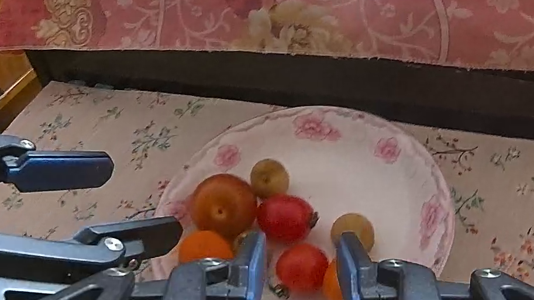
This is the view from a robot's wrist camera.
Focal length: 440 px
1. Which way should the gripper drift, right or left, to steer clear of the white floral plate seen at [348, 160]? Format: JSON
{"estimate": "left"}
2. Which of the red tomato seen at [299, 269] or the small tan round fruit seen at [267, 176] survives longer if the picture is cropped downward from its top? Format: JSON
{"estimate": "the red tomato"}
